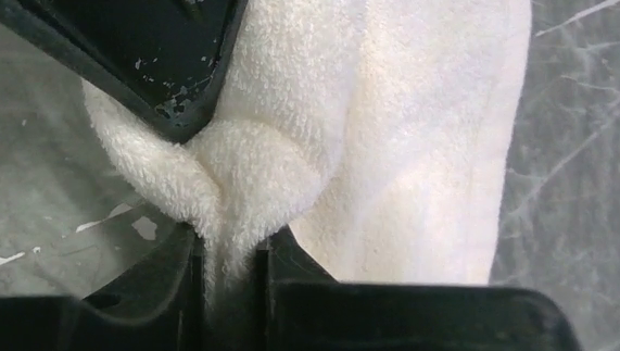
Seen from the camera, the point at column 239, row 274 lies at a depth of 108 mm.
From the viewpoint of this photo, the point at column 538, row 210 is 270 mm away.
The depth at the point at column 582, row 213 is 294 mm.
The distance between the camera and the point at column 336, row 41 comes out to 116 mm.
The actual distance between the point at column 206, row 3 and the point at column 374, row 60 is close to 70 mm.
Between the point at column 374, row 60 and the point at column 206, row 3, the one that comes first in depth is the point at column 206, row 3.
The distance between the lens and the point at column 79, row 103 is 135 mm.
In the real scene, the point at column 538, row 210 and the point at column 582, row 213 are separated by 44 mm, point to point.
